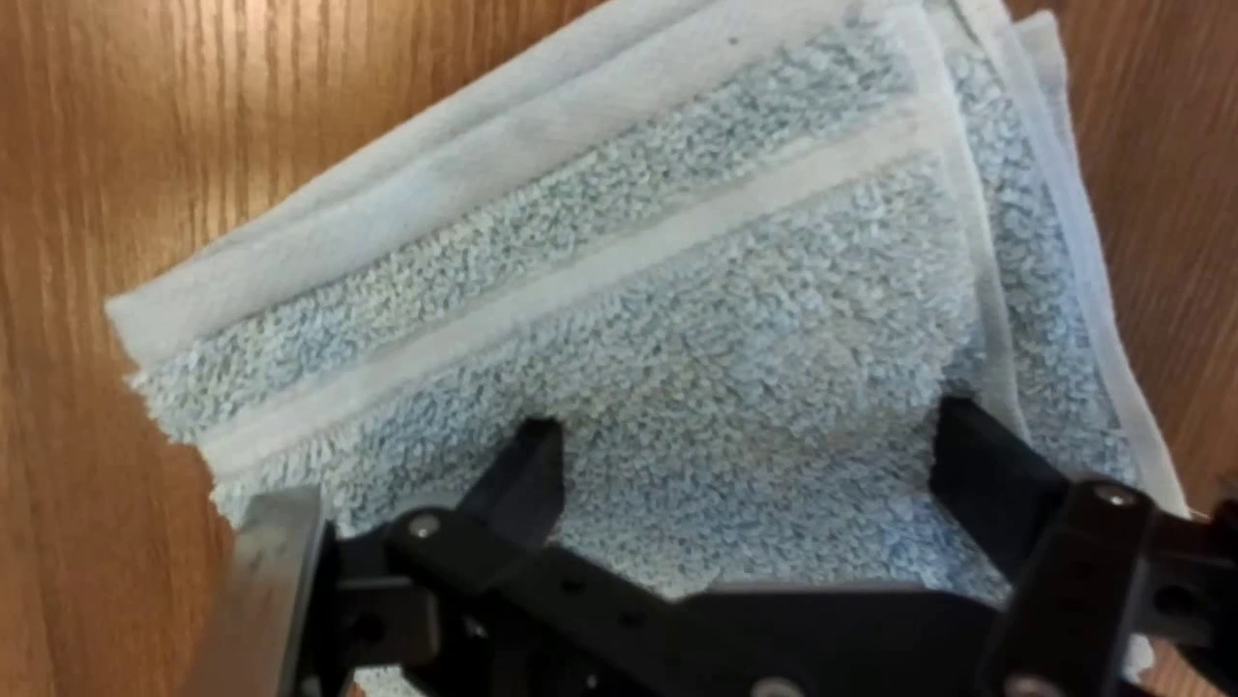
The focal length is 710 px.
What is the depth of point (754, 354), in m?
0.143
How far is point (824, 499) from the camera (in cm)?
15.7
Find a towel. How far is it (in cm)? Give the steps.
Location: (696, 319)
Edges: (110, 302), (1112, 302)
Apparent span = 1112 - 110 = 1002 px
Real span ≈ 19.9 cm
Distance from the camera = focal length × real span / apparent span = 710 × 19.9 / 1002 = 14.1 cm
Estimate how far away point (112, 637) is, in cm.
16.5
